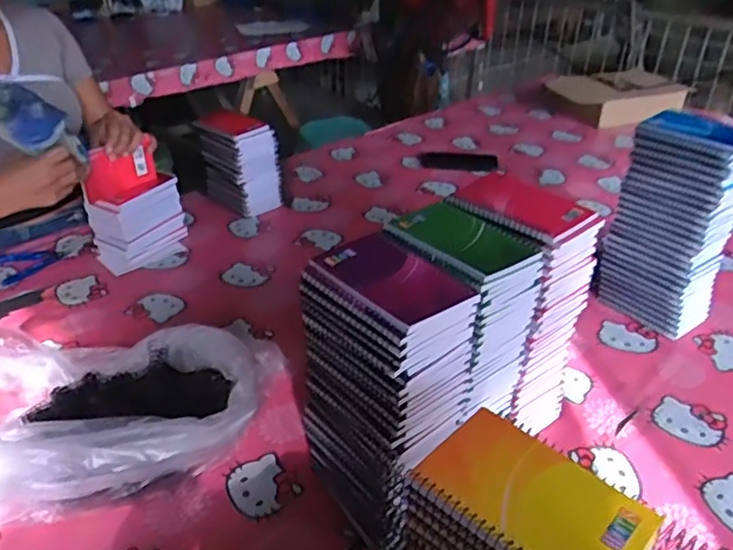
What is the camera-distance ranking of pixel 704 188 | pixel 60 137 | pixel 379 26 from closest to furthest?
1. pixel 704 188
2. pixel 60 137
3. pixel 379 26

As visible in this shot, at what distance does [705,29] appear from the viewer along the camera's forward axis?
6.062 ft

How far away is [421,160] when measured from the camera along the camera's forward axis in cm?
156.6

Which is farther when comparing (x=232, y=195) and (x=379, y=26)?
(x=379, y=26)

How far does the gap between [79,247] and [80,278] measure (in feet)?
0.39

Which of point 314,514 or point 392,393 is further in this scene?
point 314,514

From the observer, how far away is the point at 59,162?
3.100ft

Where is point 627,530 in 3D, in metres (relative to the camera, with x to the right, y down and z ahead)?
(0.153, 0.150, 0.375)

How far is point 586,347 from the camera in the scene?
931mm

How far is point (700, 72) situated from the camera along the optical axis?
191.4 cm

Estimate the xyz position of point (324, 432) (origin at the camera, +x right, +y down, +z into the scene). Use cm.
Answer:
(-4.3, 16.2, 65.6)

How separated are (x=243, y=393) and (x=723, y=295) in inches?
31.50

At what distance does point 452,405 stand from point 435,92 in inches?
83.71

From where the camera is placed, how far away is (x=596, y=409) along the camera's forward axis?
82.9 centimetres

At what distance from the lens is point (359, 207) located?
131.1 cm

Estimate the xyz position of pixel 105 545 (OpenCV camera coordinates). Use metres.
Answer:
(-0.267, 0.276, 0.653)

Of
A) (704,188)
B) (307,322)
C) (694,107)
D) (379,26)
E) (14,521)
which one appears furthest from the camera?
(379,26)

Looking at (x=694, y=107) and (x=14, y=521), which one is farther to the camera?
(x=694, y=107)

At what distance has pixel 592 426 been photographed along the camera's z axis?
0.80m

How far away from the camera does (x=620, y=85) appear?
1.79m

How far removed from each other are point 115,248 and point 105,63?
161.9 centimetres

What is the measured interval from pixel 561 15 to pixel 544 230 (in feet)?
6.35

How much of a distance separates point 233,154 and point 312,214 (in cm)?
20.0
